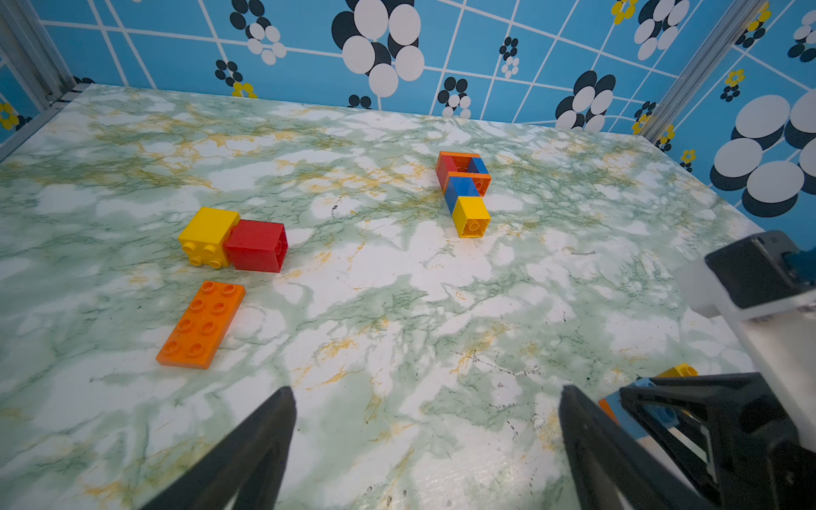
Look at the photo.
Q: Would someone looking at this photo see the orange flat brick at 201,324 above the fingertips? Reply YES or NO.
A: YES.
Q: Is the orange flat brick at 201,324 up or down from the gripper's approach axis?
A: Move down.
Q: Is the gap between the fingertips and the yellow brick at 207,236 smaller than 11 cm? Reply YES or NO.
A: NO.
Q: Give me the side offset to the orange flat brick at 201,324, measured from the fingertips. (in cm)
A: Approximately 17.2 cm left.
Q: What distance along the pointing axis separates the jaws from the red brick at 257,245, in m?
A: 0.165 m.
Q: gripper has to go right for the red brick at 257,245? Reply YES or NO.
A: NO.
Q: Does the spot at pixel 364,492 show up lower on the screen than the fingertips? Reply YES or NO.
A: YES.
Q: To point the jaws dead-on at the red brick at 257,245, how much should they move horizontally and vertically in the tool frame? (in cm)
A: Go 14.7 cm left and 3.2 cm down.
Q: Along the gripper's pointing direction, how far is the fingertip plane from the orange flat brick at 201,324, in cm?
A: Close to 10.9 cm.
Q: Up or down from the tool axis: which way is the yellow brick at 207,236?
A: You'd move down.
